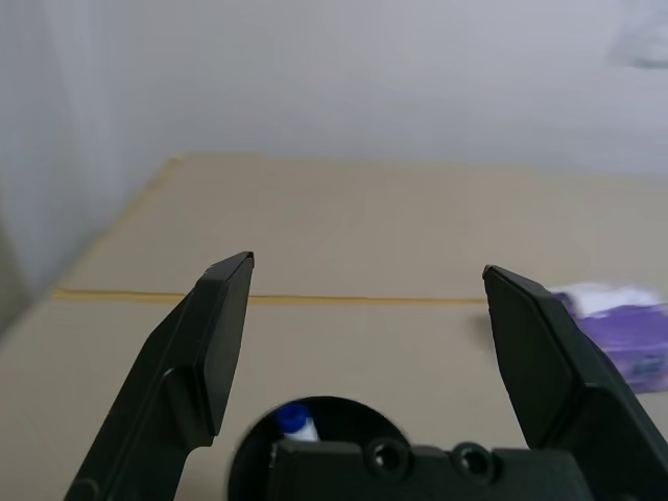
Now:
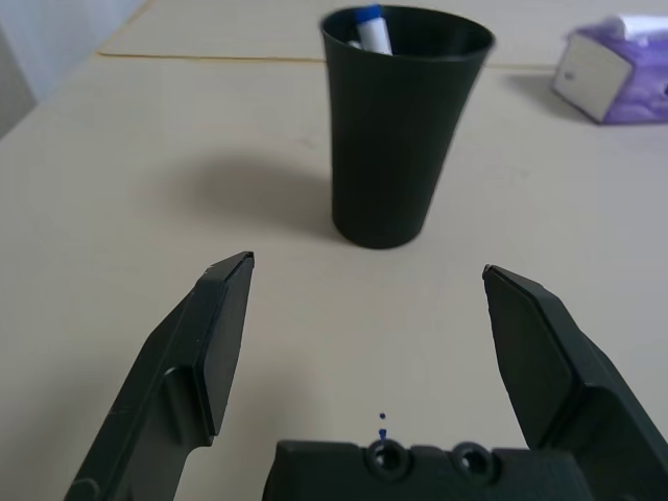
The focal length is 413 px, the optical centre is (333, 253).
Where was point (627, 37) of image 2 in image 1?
[586, 314]
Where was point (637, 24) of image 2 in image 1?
[594, 304]
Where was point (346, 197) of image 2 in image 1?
out of view
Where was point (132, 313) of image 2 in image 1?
out of view
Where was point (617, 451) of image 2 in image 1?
on the gripper
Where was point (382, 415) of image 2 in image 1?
out of view
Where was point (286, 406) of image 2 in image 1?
out of view
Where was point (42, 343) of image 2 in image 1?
out of view
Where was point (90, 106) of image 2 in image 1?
[28, 375]
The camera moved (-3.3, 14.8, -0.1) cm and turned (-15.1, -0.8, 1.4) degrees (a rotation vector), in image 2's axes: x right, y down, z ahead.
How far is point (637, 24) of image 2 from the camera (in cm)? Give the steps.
Same point in image 1: (594, 304)
Lens distortion: small
Corrected for the turn = (594, 304) rotated by (15.1, 0.8, -1.4) degrees = (603, 188)
Disparity in y = 188 - 24 = 164 px
Pixels from centre = 188 - 253 = -65 px
Depth = (focal length × move down - pixels from centre × move ahead) / disparity = (413 × 14.8 - (-65) × (-0.1)) / 164 = (6112.4 - 6.5) / 164 = 6105.9 / 164 = 37.2 cm
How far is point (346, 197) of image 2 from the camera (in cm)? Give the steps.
Same point in image 1: out of view, so can't triangulate
Depth ≈ 23.3 cm
